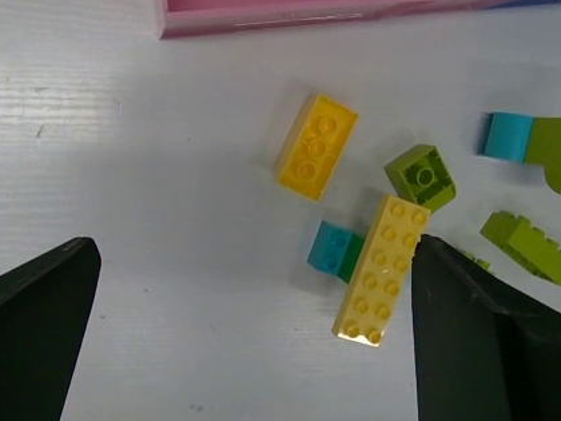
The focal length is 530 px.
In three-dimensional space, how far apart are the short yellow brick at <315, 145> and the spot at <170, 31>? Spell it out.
eleven centimetres
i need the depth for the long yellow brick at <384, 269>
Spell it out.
thirty-four centimetres
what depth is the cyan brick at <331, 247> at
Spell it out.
thirty-five centimetres
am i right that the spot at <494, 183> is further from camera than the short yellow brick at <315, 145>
yep
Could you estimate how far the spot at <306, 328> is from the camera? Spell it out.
thirty-eight centimetres
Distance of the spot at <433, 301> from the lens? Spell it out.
thirteen centimetres
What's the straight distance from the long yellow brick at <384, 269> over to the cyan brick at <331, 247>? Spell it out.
four centimetres
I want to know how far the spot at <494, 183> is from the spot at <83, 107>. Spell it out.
thirty centimetres
